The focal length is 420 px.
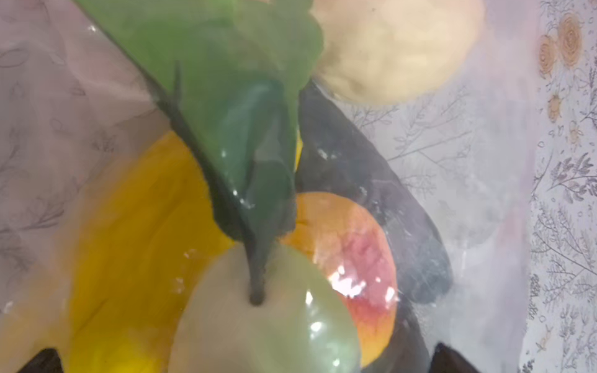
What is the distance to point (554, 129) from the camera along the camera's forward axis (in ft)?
1.126

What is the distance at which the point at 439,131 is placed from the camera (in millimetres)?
260

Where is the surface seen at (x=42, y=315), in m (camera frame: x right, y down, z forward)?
(-0.089, 0.041, 0.140)

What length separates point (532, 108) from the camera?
1.053ft

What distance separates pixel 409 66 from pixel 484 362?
0.757 ft

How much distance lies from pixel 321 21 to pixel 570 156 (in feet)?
0.991

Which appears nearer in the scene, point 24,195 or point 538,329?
point 24,195

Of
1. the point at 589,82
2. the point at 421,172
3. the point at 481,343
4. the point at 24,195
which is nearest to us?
the point at 24,195

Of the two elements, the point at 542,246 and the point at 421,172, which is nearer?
the point at 421,172

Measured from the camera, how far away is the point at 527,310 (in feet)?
1.119

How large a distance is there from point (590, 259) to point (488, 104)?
0.642 ft

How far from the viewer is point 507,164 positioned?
308 millimetres

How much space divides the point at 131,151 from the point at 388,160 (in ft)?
0.462

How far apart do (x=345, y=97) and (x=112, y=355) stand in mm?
123

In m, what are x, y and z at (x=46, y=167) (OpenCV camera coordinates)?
(-0.087, -0.006, 0.134)

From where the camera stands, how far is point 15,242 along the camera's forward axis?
13.2 centimetres

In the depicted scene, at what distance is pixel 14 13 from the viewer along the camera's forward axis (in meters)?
0.122

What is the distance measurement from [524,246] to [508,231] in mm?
25

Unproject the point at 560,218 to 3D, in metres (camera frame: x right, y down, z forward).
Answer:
(0.202, 0.021, 0.359)

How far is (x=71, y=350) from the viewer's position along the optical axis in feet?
0.390

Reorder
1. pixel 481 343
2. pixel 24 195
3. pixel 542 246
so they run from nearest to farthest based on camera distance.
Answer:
pixel 24 195
pixel 481 343
pixel 542 246

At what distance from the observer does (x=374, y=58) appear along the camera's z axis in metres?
0.154

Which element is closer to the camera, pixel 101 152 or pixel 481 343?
pixel 101 152
